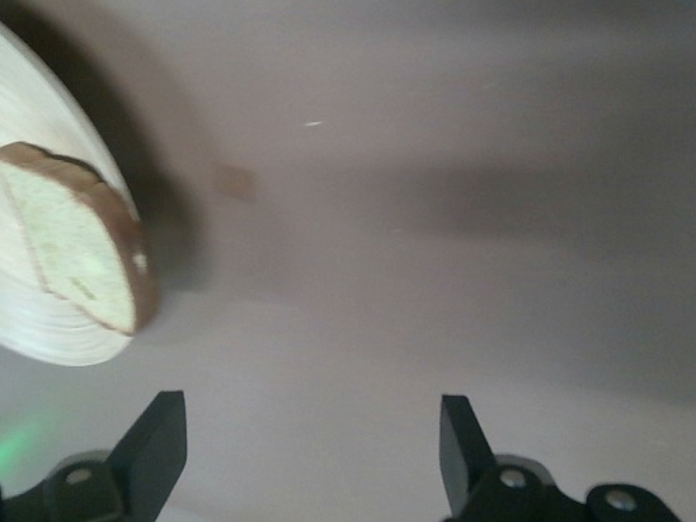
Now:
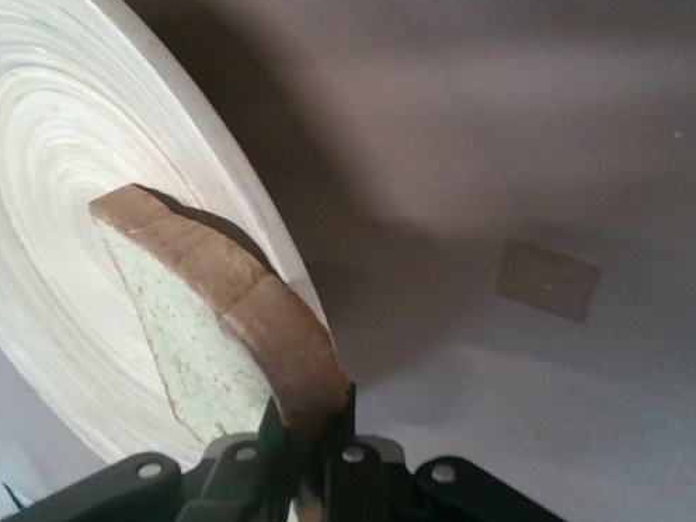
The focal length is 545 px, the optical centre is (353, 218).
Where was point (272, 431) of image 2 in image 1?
on the gripper
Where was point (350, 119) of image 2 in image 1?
[134, 100]
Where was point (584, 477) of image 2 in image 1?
[275, 295]
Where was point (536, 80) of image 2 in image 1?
[211, 83]
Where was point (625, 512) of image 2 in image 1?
[296, 312]
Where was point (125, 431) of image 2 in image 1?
[3, 314]
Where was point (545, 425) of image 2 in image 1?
[252, 267]
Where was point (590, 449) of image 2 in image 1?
[273, 277]
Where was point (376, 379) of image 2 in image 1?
[168, 254]
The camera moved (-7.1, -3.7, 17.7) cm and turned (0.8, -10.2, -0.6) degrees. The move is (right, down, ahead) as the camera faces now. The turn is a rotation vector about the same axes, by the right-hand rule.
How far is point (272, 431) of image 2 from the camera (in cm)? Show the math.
In image 1: it moves with the camera, so can't triangulate
Depth by eye ≈ 13.0 cm
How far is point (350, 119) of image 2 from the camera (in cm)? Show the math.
In image 1: (134, 100)
Lens distortion: small
Corrected for the turn = (134, 100) rotated by (-0.8, 10.2, 0.6) degrees = (242, 112)
Shift in x = 242 - 350 = -108 px
Pixels from centre = 242 - 353 = -111 px
Depth = (focal length · move right - pixels from centre · move ahead) / shift = (545 · (-7.1) - (-111) · 17.7) / (-108) = (-3869.5 - (-1964.7)) / (-108) = -1904.8 / (-108) = 17.6 cm
